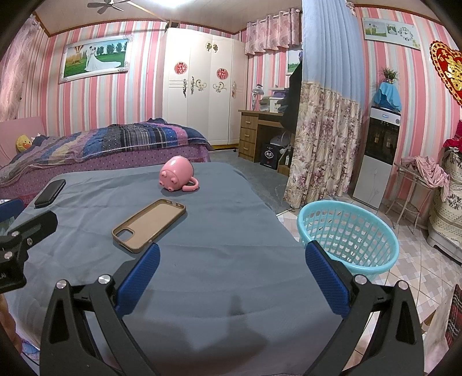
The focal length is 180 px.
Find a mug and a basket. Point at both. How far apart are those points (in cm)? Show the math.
Mug: at (177, 173), depth ≈ 41.5 cm
Basket: at (348, 236), depth ≈ 40.8 cm
Gap across the image ≈ 48.8 cm
Depth gap = 41.5 − 40.8 = 0.7 cm
Straight-line distance = √(gap across the image² + depth gap²) = √(48.8² + 0.7²) = 48.8 cm
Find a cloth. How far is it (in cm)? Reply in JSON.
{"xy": [231, 217], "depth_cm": 34.7}
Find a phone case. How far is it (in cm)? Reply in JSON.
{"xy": [149, 224], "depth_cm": 29.8}
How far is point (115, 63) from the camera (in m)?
1.959
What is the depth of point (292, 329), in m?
0.145
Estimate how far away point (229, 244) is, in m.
0.279
